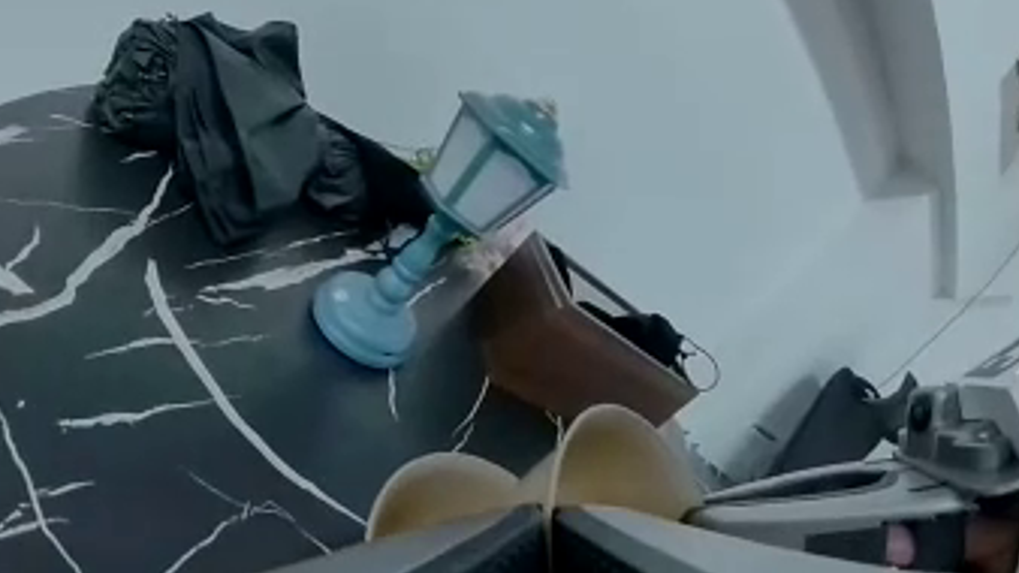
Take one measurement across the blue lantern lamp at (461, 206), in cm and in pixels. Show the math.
Actual size ≈ 18.8 cm
Endpoints: (350, 358), (538, 103)
Size in pixels = √((538 - 350)² + (358 - 103)²) = 317 px
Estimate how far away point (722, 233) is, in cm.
89.5
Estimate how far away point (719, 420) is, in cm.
132.3
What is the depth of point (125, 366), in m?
0.153
